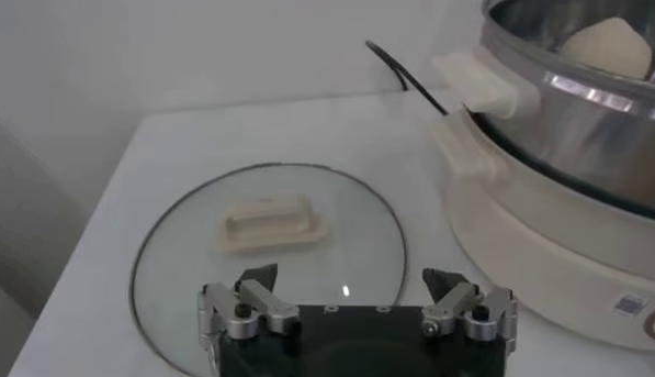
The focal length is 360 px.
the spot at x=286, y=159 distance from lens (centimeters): 49
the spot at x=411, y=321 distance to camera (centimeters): 15
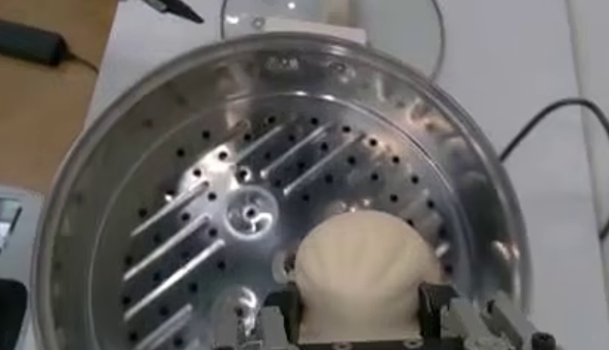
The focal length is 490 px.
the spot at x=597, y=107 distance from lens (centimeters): 56
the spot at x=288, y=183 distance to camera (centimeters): 38
